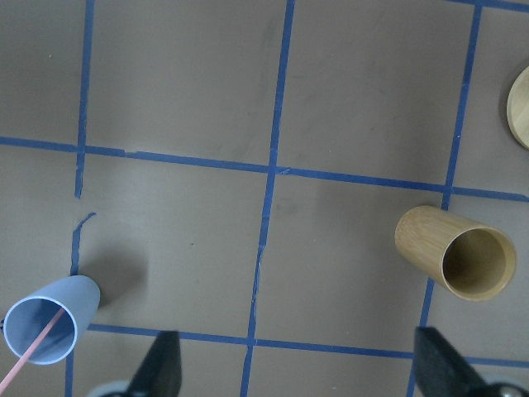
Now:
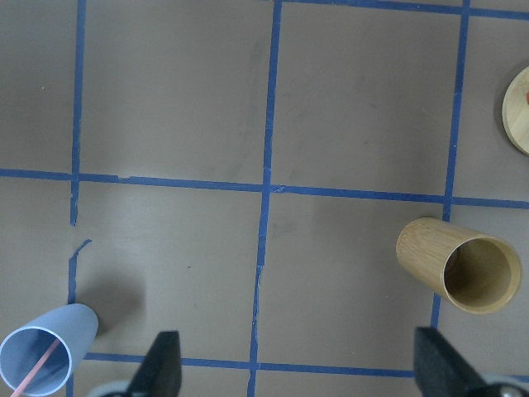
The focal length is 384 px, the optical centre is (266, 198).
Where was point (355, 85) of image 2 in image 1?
[365, 71]
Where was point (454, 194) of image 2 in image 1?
[454, 184]
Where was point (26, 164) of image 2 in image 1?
[31, 133]
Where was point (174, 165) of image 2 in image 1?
[182, 142]
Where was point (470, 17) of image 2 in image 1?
[484, 8]
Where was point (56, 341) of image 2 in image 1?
[60, 312]
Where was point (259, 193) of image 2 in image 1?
[265, 174]
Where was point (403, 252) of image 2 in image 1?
[402, 238]
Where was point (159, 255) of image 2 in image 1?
[163, 231]
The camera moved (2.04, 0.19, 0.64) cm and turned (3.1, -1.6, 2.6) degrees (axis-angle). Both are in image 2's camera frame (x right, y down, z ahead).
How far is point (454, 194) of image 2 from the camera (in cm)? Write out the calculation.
Match in image 1: (454, 184)
Lens distortion: small
Without the rotation = (454, 184) rotated by (-3.1, 1.6, -2.6) degrees = (467, 196)
Shift in x = 467 - 454 = 13 px
Pixels from centre = 467 - 266 = 201 px
Depth = (focal length * move right - pixels from centre * move ahead) / shift = (384 * 2.04 - 201 * 0.64) / 13 = (783.36 - 128.64) / 13 = 654.72 / 13 = 50.4 cm
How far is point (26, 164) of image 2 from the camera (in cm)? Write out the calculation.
Match in image 1: (31, 133)
Lens distortion: small
Without the rotation = (31, 133) rotated by (-3.1, 1.6, -2.6) degrees = (45, 165)
Shift in x = 45 - 26 = 19 px
Pixels from centre = 45 - 266 = -221 px
Depth = (focal length * move right - pixels from centre * move ahead) / shift = (384 * 2.04 - (-221) * 0.64) / 19 = (783.36 - (-141.44)) / 19 = 924.8 / 19 = 48.7 cm
